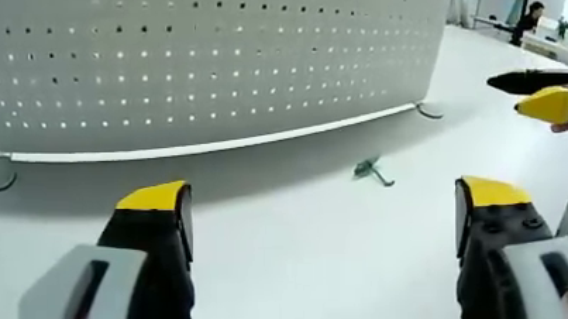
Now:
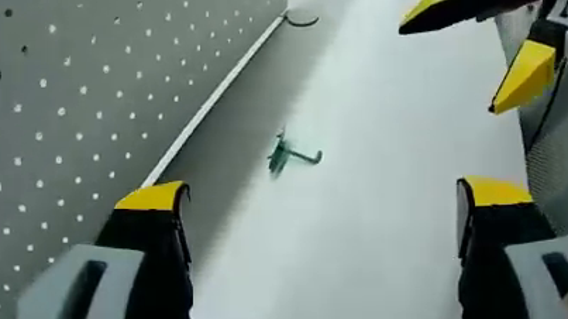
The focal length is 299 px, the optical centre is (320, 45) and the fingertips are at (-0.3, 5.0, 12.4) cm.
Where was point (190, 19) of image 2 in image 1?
[344, 61]
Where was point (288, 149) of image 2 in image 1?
[374, 169]
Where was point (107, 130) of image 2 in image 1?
[255, 86]
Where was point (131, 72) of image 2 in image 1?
[289, 65]
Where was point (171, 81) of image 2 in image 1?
[309, 90]
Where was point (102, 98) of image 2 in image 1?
[265, 65]
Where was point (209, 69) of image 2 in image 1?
[337, 103]
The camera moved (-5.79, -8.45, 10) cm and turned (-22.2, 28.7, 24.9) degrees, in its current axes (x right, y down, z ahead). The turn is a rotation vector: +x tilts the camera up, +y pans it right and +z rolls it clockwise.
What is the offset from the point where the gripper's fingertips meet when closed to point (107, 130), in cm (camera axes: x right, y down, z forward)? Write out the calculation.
Match in image 1: (255, 86)
Lens distortion: too large to triangulate
Depth by eye ≈ 18.5 cm
Right of the camera ≈ -16.8 cm
Down from the camera ≈ 6.7 cm
From the fingertips = (right, down, depth) - fingertips = (-16.8, 6.7, 18.5) - (-0.3, 5.0, 12.4) = (-16.5, 1.7, 6.1) cm
Between the fingers? no
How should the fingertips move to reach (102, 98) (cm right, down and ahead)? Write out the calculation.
Match in image 1: (265, 65)
Lens distortion: too large to triangulate
Depth by eye ≈ 17.9 cm
Right of the camera ≈ -16.5 cm
Down from the camera ≈ 4.0 cm
From the fingertips = (right, down, depth) - fingertips = (-16.5, 4.0, 17.9) - (-0.3, 5.0, 12.4) = (-16.2, -1.0, 5.5) cm
Between the fingers? no
